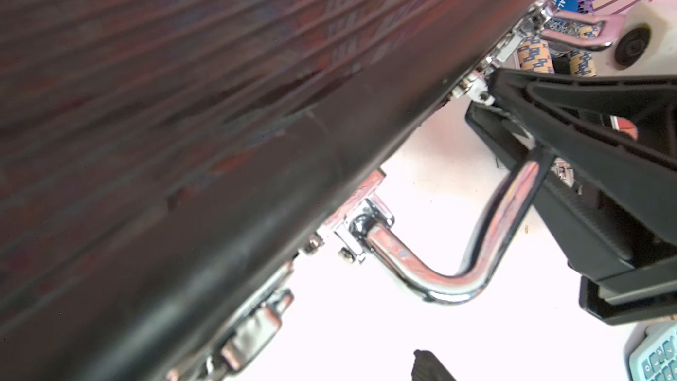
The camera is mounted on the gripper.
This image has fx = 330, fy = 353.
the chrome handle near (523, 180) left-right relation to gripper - Right
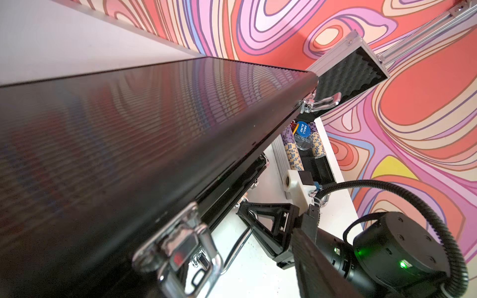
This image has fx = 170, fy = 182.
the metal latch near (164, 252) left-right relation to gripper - Left
